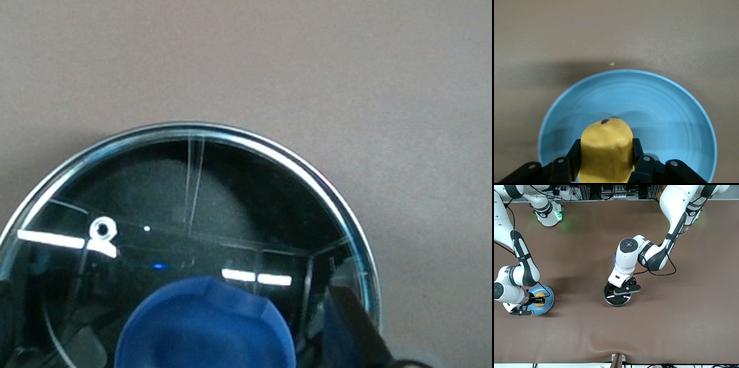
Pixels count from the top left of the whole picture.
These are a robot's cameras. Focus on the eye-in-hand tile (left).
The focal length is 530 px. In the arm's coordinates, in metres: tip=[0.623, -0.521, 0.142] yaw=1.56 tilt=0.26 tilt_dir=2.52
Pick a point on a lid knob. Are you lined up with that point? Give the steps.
Lid knob: at (207, 361)
Going straight down, the gripper lands at: (169, 311)
Offset right in the image ≈ 0.012 m
Offset up in the image ≈ -0.016 m
Image right, in the arm's axes = (cos(yaw), sin(yaw)) = (cos(1.56), sin(1.56)) = (0.011, 1.000)
Image up, in the arm's axes = (-sin(yaw), cos(yaw)) = (-1.000, 0.011)
Move = offset right × image right + offset up × image up = 0.012 × (0.011, 1.000) + (-0.016) × (-1.000, 0.011) = (0.016, 0.012) m
New position = tip + move = (0.623, -0.521) + (0.016, 0.012) = (0.639, -0.509) m
Length of the move = √(0.016² + 0.012²) = 0.02000 m
Lined up (within 0.02 m)? 0.02000 ≥ 0.02, so no
